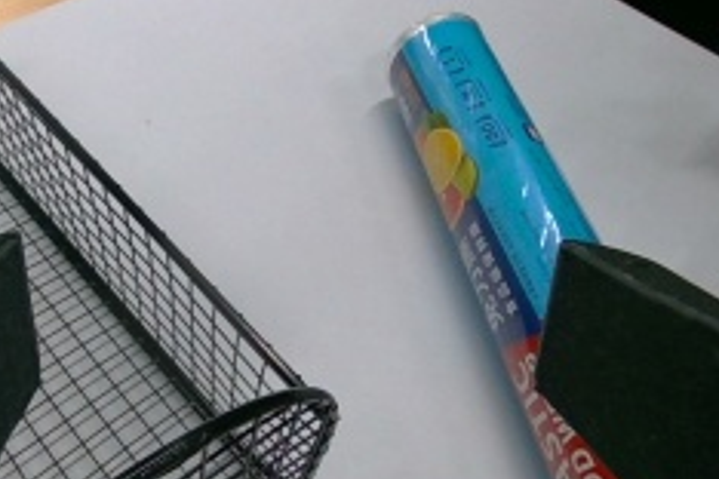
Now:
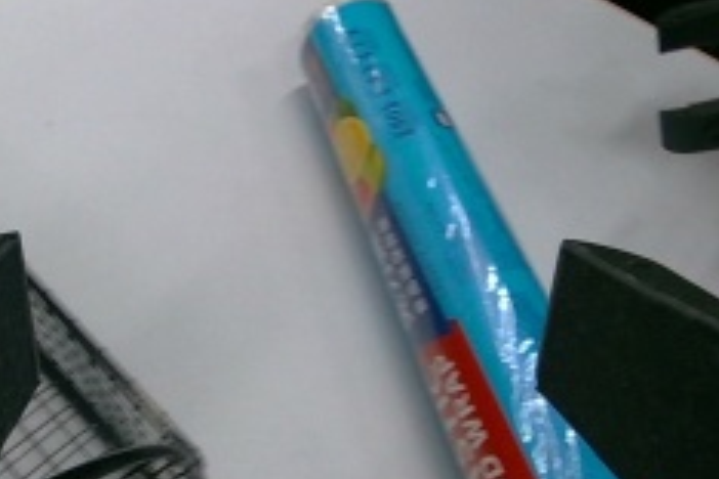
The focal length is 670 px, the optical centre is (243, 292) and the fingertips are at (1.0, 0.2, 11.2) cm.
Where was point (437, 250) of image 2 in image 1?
[530, 254]
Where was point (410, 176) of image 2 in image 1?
[503, 184]
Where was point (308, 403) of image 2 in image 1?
[396, 395]
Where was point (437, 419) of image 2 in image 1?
[524, 416]
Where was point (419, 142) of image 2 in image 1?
[512, 153]
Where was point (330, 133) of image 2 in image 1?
[418, 144]
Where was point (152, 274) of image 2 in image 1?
[242, 267]
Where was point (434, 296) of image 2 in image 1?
[526, 297]
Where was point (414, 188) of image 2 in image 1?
[507, 195]
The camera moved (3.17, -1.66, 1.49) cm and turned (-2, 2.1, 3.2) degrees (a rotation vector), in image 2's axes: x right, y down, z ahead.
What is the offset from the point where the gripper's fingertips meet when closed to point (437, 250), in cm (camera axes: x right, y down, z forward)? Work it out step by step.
Match in image 1: (530, 254)
Lens distortion: small
Without the rotation = (530, 254) rotated by (2, -2.1, -3.2) degrees = (499, 216)
Disparity in x = 499 − 437 = 62 px
Pixels from centre = 499 − 243 = 256 px
Depth = (focal length × move right − pixels from centre × move ahead) / disparity = (670 × 3.17 − 256 × 1.49) / 62 = (2123.9 − 381.44) / 62 = 1742.46 / 62 = 28.1 cm
Right of the camera = (x − centre x) × depth / focal length = (437 − 243) × 28.1 / 670 = 8.1 cm
Down from the camera = (y − centre y) × depth / focal length = (250 − 292) × 28.1 / 670 = -1.8 cm
From the fingertips = (right, down, depth) − fingertips = (8.1, -1.8, 28.1) − (1.0, 0.2, 11.2) = (7.1, -2.0, 16.9) cm
If I closed now, would that point be between the fingertips? no
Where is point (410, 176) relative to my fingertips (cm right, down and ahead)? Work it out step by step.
Match in image 1: (503, 184)
Lens distortion: small
Without the rotation = (503, 184) rotated by (2, -2.1, -3.2) degrees = (470, 148)
Disparity in x = 470 − 410 = 60 px
Pixels from centre = 470 − 243 = 227 px
Depth = (focal length × move right − pixels from centre × move ahead) / disparity = (670 × 3.17 − 227 × 1.49) / 60 = (2123.9 − 338.23) / 60 = 1785.67 / 60 = 29.8 cm
Right of the camera = (x − centre x) × depth / focal length = (410 − 243) × 29.8 / 670 = 7.4 cm
Down from the camera = (y − centre y) × depth / focal length = (176 − 292) × 29.8 / 670 = -5.2 cm
From the fingertips = (right, down, depth) − fingertips = (7.4, -5.2, 29.8) − (1.0, 0.2, 11.2) = (6.4, -5.4, 18.6) cm
If I closed now, would that point be between the fingertips? no
